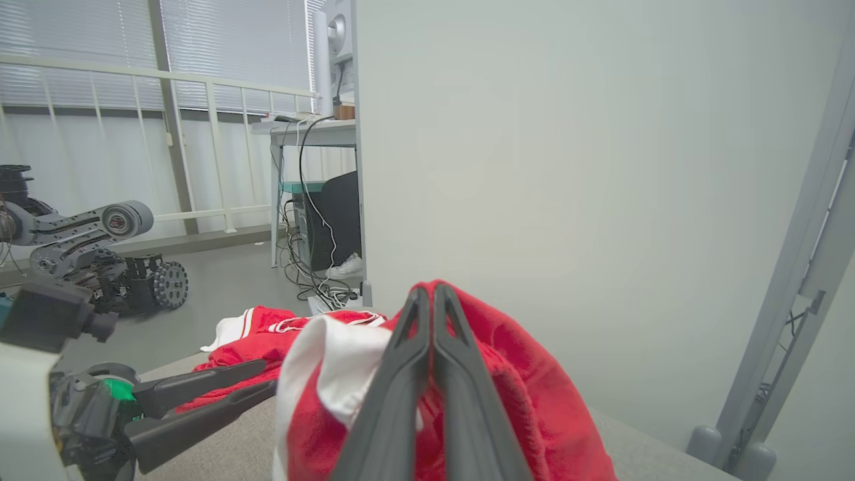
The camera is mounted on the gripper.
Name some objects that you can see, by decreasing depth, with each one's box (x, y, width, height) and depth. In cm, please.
white shoe: [325, 253, 39, 27], 190.1 cm
white desk: [251, 120, 106, 147], 122.6 cm

